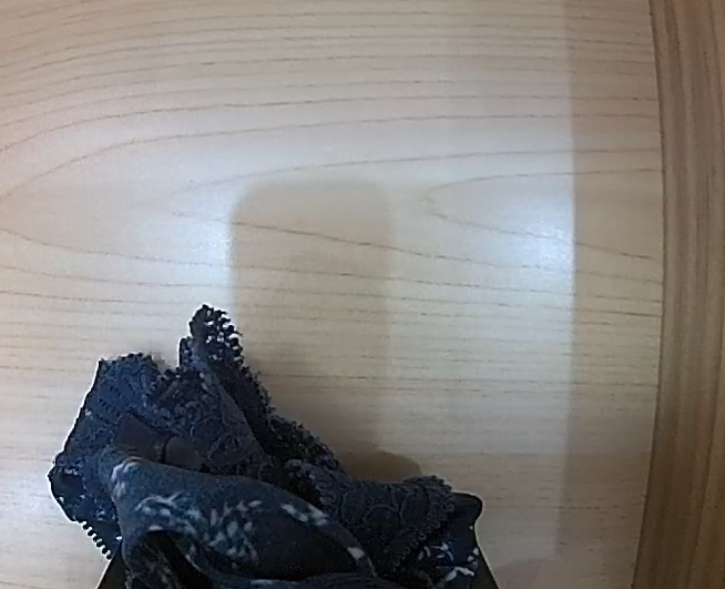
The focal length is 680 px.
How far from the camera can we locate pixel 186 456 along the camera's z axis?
88 millimetres

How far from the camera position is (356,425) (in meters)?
0.133

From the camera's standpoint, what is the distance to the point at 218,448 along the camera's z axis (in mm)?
90

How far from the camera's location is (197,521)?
7.4 cm

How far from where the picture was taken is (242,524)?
7.4 cm

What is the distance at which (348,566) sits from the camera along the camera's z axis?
0.250ft

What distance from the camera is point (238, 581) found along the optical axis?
7.3 centimetres

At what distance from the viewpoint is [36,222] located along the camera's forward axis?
12.7cm
